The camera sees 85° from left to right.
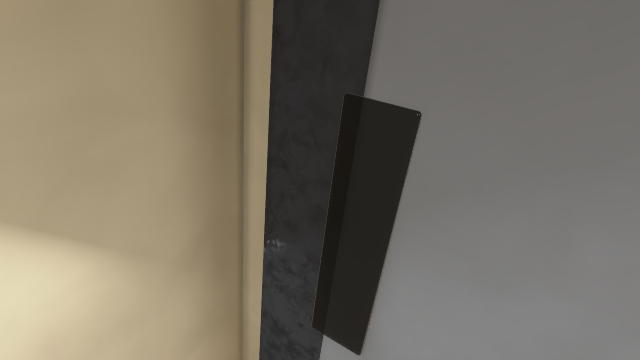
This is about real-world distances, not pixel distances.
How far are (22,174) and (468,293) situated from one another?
3.059 ft

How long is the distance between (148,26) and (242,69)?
1.193 feet

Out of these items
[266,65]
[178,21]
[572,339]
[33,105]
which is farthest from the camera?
[266,65]

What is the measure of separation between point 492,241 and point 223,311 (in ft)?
4.46

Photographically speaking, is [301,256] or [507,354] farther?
[301,256]

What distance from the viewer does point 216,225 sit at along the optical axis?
1.35 metres

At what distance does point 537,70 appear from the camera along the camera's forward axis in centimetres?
45.9

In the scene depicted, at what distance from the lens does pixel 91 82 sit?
0.80 m

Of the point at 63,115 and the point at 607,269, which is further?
the point at 63,115

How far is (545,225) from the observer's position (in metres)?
0.52

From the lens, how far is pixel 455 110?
1.741 feet

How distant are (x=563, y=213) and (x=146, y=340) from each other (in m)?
1.32

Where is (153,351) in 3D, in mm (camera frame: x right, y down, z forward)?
(-613, 631, 1285)

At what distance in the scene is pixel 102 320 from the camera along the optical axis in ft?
3.43

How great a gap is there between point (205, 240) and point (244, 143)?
39.7cm

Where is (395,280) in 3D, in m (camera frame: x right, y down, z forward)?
(0.153, 0.203, 0.707)

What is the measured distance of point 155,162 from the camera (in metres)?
1.02

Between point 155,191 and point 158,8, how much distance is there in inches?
19.89

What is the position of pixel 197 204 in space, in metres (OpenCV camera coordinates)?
(-0.430, 0.086, 1.225)

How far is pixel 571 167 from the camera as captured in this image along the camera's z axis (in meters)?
0.48

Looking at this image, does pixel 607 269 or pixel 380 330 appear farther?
pixel 380 330

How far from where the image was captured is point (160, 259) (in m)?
1.16

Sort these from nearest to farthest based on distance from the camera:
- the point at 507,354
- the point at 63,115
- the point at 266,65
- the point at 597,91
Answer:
the point at 597,91 < the point at 507,354 < the point at 63,115 < the point at 266,65
